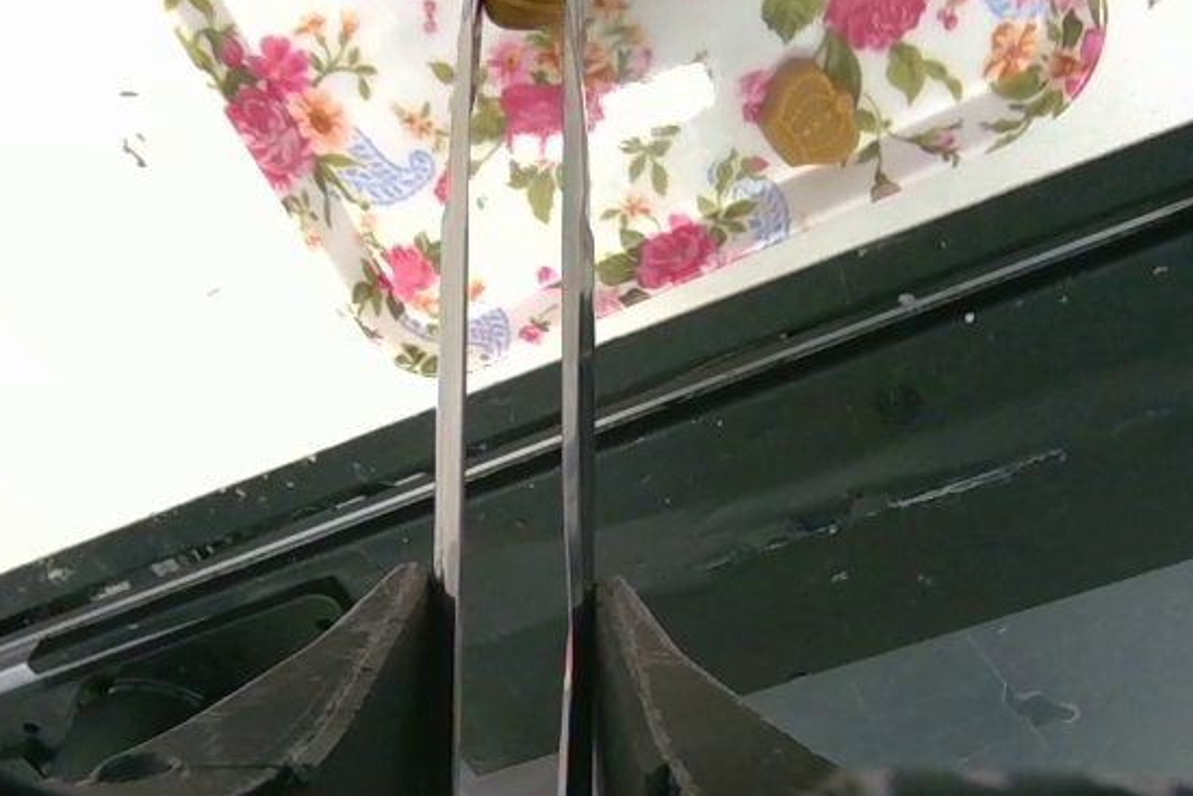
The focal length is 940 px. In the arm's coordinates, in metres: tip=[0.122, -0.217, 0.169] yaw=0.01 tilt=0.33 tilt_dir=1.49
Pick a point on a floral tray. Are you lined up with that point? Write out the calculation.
Floral tray: pixel (955, 40)
Going straight down, the gripper lands at: (518, 267)
Offset right in the picture: about 0.119 m
Offset up in the picture: about 0.063 m
Picture right, in the arm's axes = (cos(yaw), sin(yaw)) = (cos(0.01), sin(0.01)) = (1.000, 0.010)
Picture up, in the arm's axes = (-sin(yaw), cos(yaw)) = (-0.010, 1.000)
Move = offset right * picture right + offset up * picture up = 0.119 * (1.000, 0.010) + 0.063 * (-0.010, 1.000) = (0.118, 0.064) m
Goal = tip + move = (0.122, -0.217) + (0.118, 0.064) = (0.240, -0.153) m
Distance to move = sqrt(0.118^2 + 0.064^2) = 0.134 m
Lined up (within 0.02 m)? 0.134 >= 0.02, so no
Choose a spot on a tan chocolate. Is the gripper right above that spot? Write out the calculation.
Tan chocolate: pixel (810, 111)
Going straight down, the gripper lands at: (518, 267)
Offset right in the picture: about 0.077 m
Offset up in the picture: about 0.047 m
Picture right, in the arm's axes = (cos(yaw), sin(yaw)) = (cos(0.01), sin(0.01)) = (1.000, 0.010)
Picture up, in the arm's axes = (-sin(yaw), cos(yaw)) = (-0.010, 1.000)
Move = offset right * picture right + offset up * picture up = 0.077 * (1.000, 0.010) + 0.047 * (-0.010, 1.000) = (0.077, 0.048) m
Goal = tip + move = (0.122, -0.217) + (0.077, 0.048) = (0.199, -0.169) m
Distance to move = sqrt(0.077^2 + 0.048^2) = 0.091 m
Lined up (within 0.02 m)? 0.091 >= 0.02, so no
